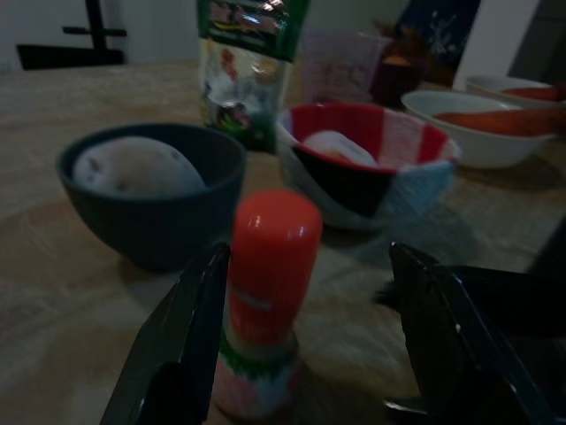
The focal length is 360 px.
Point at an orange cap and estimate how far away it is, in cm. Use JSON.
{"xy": [278, 229], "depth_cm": 10.5}
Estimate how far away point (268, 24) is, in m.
0.323
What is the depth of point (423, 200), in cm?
22.9
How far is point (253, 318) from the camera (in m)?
0.123
